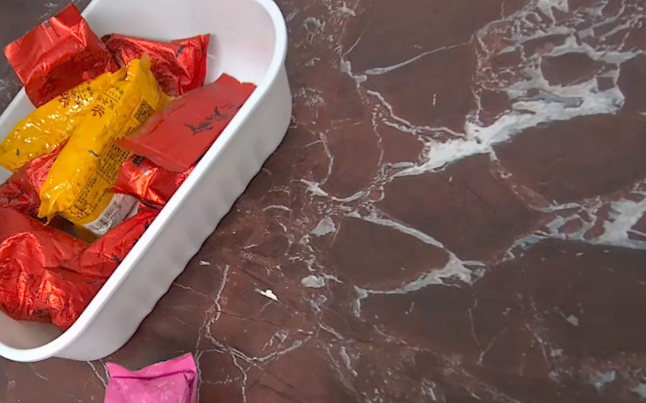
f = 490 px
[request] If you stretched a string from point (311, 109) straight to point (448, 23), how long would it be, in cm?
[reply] 9.3 cm
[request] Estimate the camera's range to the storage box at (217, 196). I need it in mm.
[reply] 291 mm
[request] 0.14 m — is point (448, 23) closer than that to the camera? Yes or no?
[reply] no
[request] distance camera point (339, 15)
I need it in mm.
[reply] 367 mm
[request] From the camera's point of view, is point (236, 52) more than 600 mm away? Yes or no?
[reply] no
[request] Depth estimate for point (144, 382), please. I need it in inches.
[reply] 9.2 in
